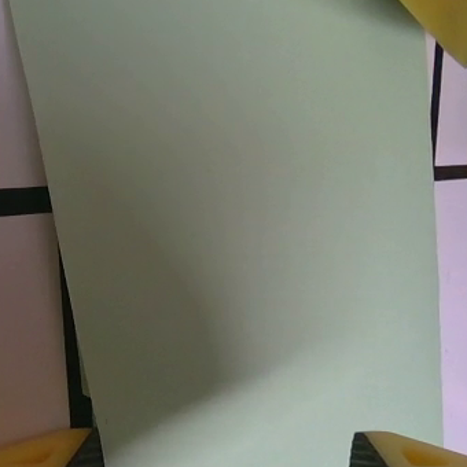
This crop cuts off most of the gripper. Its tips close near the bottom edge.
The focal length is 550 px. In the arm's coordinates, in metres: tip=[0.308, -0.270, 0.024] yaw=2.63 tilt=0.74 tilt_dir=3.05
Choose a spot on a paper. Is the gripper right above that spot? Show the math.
Paper: pixel (224, 199)
Going straight down, the gripper lands at: (180, 423)
Gap right in the image: about 0.010 m
Gap up in the image: about 0.043 m
Image right, in the arm's axes = (cos(yaw), sin(yaw)) = (cos(2.63), sin(2.63)) = (-0.872, 0.490)
Image up, in the arm's axes = (-sin(yaw), cos(yaw)) = (-0.490, -0.872)
Move = gap right * image right + gap up * image up = 0.010 * (-0.872, 0.490) + 0.043 * (-0.490, -0.872) = (-0.030, -0.033) m
Target = tip + move = (0.308, -0.270) + (-0.030, -0.033) = (0.278, -0.303) m
Length of the move = sqrt((-0.030)^2 + (-0.033)^2) = 0.045 m
Lined up (within 0.02 m)? 0.045 >= 0.02, so no
